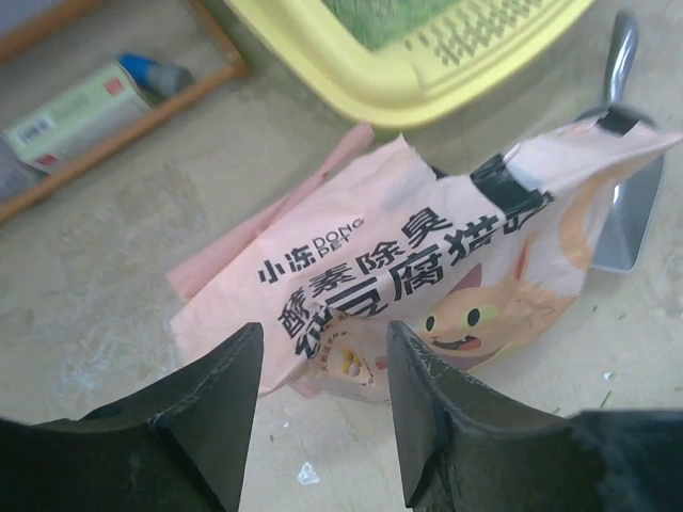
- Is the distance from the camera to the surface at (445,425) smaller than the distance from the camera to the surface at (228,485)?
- Yes.
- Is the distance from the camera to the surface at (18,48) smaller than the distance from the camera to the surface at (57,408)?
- No.
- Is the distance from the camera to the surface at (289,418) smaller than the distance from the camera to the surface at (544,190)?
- No.
